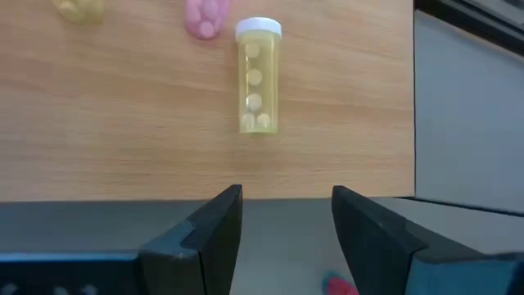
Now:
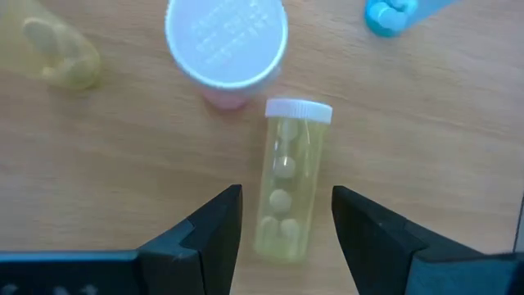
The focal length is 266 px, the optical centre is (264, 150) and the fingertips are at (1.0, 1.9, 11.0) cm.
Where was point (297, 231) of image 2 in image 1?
[269, 121]
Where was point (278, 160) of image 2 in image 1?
[249, 71]
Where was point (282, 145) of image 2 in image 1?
[250, 61]
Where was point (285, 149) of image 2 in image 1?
[253, 64]
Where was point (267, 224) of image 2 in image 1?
[247, 118]
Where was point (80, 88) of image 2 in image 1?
[89, 23]
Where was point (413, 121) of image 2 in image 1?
[336, 47]
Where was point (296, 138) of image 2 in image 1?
[260, 55]
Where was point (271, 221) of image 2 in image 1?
[249, 116]
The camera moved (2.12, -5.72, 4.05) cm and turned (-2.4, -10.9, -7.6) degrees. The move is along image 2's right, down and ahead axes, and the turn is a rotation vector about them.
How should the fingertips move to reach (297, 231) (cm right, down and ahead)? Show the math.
In image 1: (269, 121)
Lens distortion: small
Without the rotation = (269, 121) rotated by (2.4, 10.9, 7.6) degrees = (325, 113)
Shift in y = 113 - 231 = -118 px
Pixels from centre = 113 - 150 = -37 px
Depth = (focal length * move down - pixels from centre * move ahead) / shift = (266 * (-5.72) - (-37) * 4.05) / (-118) = (-1521.52 - (-149.85)) / (-118) = -1371.67 / (-118) = 11.6 cm
Right of the camera = (x - centre x) * depth / focal length = (297 - 264) * 11.6 / 266 = 1.4 cm
Down from the camera = (y - centre y) * depth / focal length = (231 - 150) * 11.6 / 266 = 3.5 cm
Offset = (right, down, depth) - fingertips = (1.4, 3.5, 11.6) - (1.0, 1.9, 11.0) = (0.4, 1.6, 0.6) cm
Is that point where the fingertips would close? maybe
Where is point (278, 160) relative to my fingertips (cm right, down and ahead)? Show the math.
In image 1: (249, 71)
Lens distortion: small
Without the rotation = (249, 71) rotated by (2.4, 10.9, 7.6) degrees = (312, 60)
Shift in y = 60 - 160 = -100 px
Pixels from centre = 60 - 150 = -90 px
Depth = (focal length * move down - pixels from centre * move ahead) / shift = (266 * (-5.72) - (-90) * 4.05) / (-100) = (-1521.52 - (-364.5)) / (-100) = -1157.02 / (-100) = 11.6 cm
Right of the camera = (x - centre x) * depth / focal length = (278 - 264) * 11.6 / 266 = 0.6 cm
Down from the camera = (y - centre y) * depth / focal length = (160 - 150) * 11.6 / 266 = 0.4 cm
Offset = (right, down, depth) - fingertips = (0.6, 0.4, 11.6) - (1.0, 1.9, 11.0) = (-0.4, -1.5, 0.6) cm
Is that point where the fingertips would close? maybe
